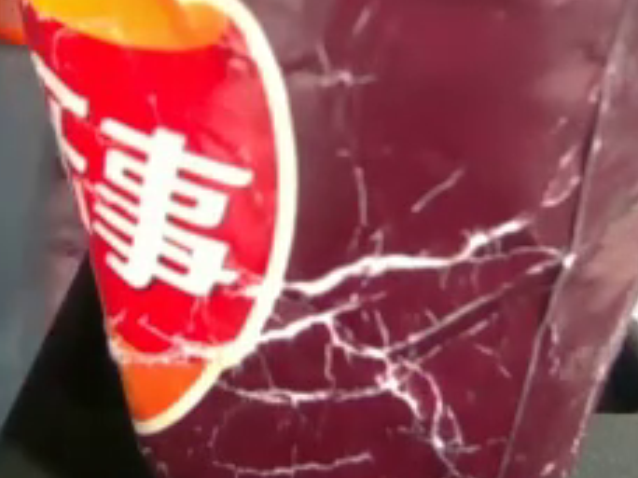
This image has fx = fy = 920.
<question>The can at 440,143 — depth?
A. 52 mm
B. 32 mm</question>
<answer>A. 52 mm</answer>
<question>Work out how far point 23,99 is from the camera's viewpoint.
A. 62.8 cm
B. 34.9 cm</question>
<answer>A. 62.8 cm</answer>
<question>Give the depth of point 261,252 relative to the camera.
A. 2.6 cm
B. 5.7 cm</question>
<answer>B. 5.7 cm</answer>
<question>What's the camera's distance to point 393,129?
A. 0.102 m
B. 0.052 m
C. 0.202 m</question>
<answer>B. 0.052 m</answer>
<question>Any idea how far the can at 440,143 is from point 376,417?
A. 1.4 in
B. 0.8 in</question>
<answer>B. 0.8 in</answer>
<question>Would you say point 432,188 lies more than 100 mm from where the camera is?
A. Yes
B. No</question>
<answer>B. No</answer>
